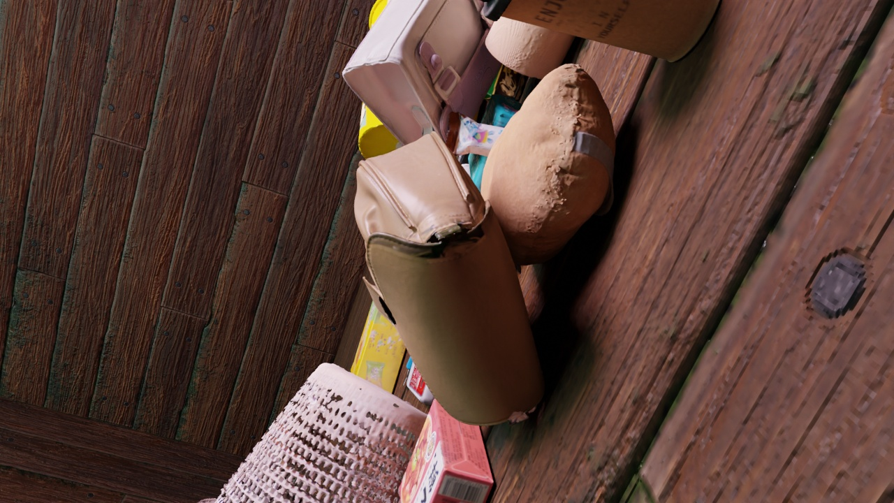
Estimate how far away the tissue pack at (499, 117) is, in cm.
72.5
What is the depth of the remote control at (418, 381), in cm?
82.7
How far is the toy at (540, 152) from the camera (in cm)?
52.0
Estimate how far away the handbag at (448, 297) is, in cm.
46.1
